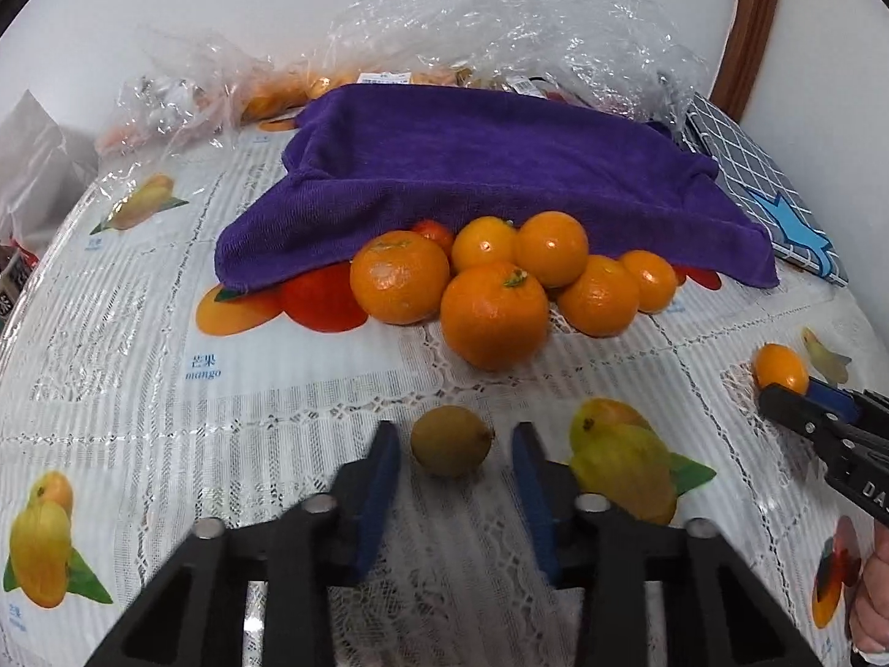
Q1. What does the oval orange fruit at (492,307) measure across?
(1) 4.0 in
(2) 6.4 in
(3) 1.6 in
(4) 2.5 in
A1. (3)

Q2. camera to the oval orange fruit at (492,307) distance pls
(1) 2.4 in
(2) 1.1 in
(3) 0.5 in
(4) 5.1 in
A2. (4)

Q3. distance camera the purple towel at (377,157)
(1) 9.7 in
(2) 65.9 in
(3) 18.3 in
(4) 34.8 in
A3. (1)

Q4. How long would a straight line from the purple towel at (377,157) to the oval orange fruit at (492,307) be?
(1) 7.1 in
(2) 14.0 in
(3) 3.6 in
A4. (1)

